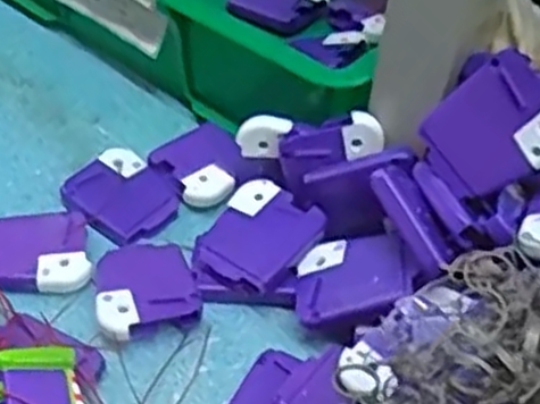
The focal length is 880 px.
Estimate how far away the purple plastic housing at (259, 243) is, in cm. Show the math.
Edge pixels: (289, 193), (217, 280)
Actual size ≈ 5.9 cm
Size in pixels = √((289 − 217)² + (280 − 193)²) = 113 px
Distance = focal length × actual size ÷ size in pixels = 880 × 5.9 ÷ 113 = 45.9 cm
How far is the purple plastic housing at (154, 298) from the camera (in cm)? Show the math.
Edge pixels: (94, 302), (202, 301)
Actual size ≈ 5.6 cm
Size in pixels = √((202 − 94)² + (302 − 301)²) = 108 px
Distance = focal length × actual size ÷ size in pixels = 880 × 5.6 ÷ 108 = 45.6 cm
